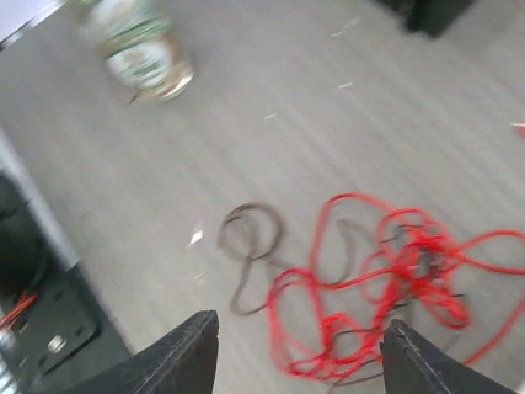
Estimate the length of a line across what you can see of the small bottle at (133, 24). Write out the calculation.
Real size ≈ 5.8 cm
Opposite edges: (98, 48), (158, 8)
Apparent size = √((158 − 98)² + (48 − 8)²) = 72 px
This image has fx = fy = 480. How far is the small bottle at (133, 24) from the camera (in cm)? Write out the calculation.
Depth = focal length × real size ÷ apparent size = 480 × 5.8 ÷ 72 = 38.7 cm
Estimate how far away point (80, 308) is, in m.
0.41
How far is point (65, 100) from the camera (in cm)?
47.7
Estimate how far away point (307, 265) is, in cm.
39.1
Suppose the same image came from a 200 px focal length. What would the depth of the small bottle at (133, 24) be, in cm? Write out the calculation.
Depth = focal length × real size ÷ apparent size = 200 × 5.8 ÷ 72 = 16.1 cm
